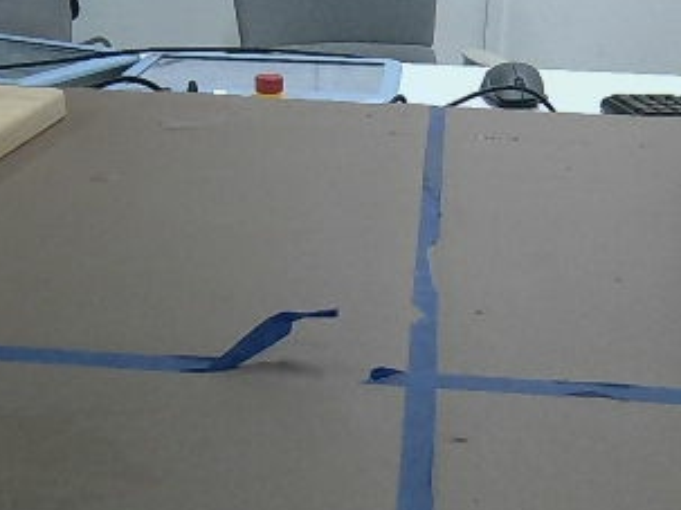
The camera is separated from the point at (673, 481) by 0.294 meters.
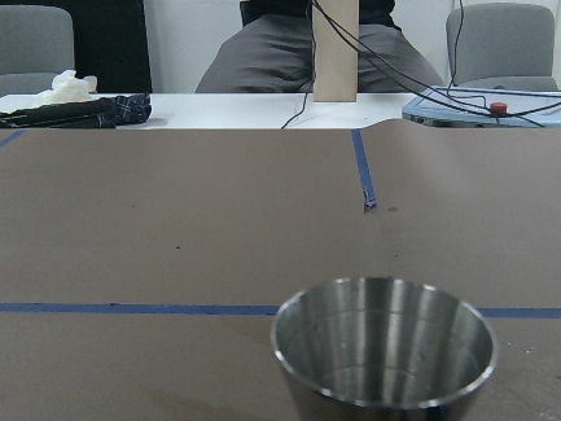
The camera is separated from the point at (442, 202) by 0.505 meters.
